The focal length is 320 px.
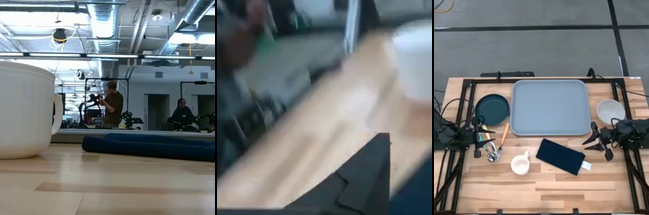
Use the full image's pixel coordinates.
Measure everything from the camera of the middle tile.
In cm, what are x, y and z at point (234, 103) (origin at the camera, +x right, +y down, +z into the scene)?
(-11.3, -0.7, 44.2)

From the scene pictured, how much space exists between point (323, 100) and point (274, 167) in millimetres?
151

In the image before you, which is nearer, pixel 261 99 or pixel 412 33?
pixel 412 33

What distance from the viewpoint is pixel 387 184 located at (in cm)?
8.9

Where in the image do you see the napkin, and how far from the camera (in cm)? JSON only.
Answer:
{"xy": [429, 195], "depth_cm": 26.6}

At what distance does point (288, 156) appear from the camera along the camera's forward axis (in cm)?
39.5

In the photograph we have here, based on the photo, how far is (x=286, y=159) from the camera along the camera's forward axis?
1.289ft

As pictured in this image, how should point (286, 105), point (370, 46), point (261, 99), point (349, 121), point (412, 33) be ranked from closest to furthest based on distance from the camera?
point (412, 33), point (349, 121), point (261, 99), point (286, 105), point (370, 46)

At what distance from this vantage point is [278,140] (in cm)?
43.5

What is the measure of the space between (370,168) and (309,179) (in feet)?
0.92

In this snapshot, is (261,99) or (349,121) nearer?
(349,121)

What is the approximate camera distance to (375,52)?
24.34 inches

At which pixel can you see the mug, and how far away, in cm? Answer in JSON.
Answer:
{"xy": [430, 59], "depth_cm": 34.8}

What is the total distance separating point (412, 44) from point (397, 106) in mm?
100

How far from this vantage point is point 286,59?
0.72 m

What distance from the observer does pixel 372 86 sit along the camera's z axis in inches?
19.52

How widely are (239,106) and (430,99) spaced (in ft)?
0.78

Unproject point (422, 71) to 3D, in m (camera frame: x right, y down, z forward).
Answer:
(0.116, -0.042, 0.361)

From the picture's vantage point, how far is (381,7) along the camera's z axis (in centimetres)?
73.9
